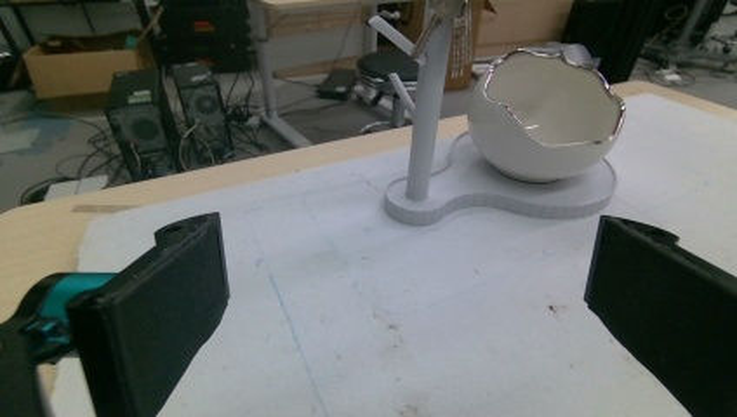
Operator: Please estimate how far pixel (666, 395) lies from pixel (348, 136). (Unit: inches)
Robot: 68.1 inches
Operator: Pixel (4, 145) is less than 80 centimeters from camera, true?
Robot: No
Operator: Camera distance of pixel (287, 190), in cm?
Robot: 37.5 centimeters
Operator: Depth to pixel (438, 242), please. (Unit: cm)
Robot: 32.0 centimeters
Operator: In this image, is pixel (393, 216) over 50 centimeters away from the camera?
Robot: No
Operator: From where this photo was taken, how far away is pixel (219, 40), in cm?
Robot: 246.2 centimeters
